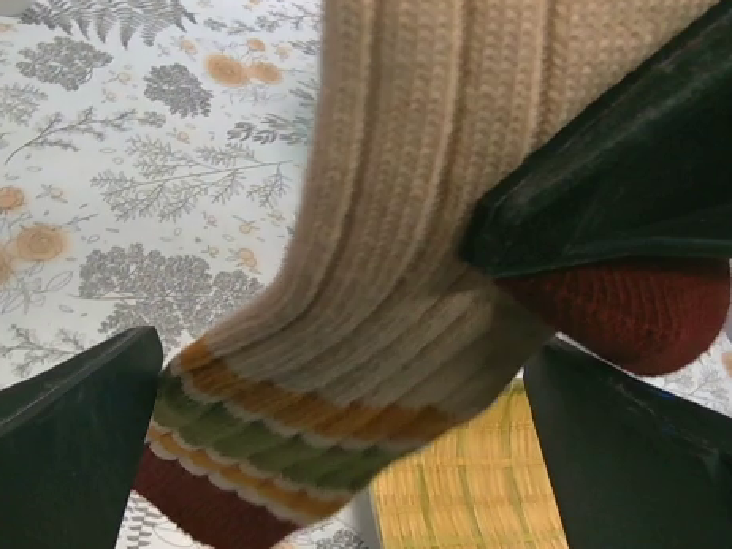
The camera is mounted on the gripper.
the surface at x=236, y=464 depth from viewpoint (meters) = 0.13
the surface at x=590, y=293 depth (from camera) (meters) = 0.10
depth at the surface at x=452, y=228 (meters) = 0.08
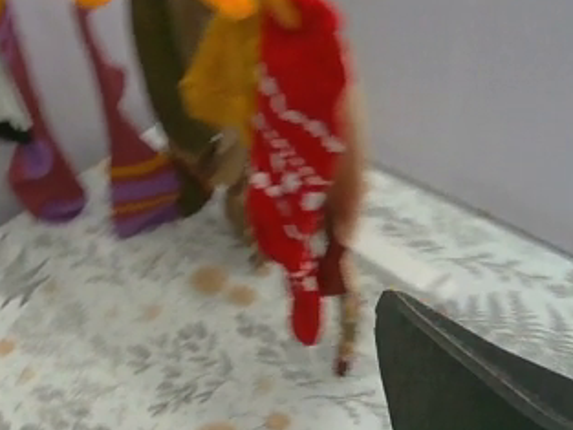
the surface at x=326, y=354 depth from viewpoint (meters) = 0.65
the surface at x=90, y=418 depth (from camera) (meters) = 0.61
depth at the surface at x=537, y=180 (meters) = 0.74
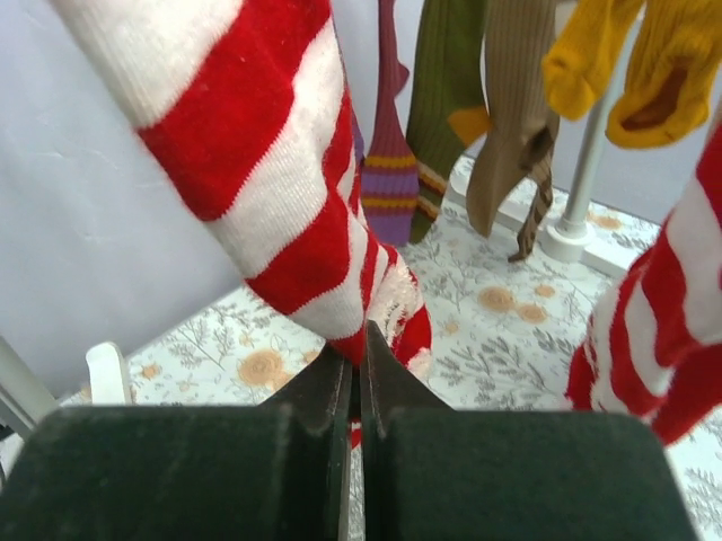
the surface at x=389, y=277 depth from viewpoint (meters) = 0.15
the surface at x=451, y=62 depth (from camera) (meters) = 0.42
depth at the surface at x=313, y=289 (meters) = 0.09
